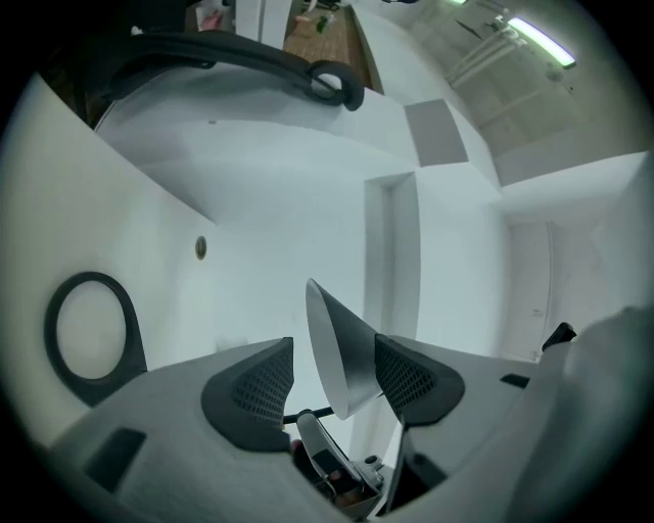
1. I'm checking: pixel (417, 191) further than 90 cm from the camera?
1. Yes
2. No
2.
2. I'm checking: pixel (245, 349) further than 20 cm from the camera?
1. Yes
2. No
2.
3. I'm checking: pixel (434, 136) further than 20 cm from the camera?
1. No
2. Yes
2.
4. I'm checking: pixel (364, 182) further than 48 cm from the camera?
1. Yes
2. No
1.
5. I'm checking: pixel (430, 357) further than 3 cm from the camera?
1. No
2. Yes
2.
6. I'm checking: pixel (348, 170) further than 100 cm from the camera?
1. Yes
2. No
2.
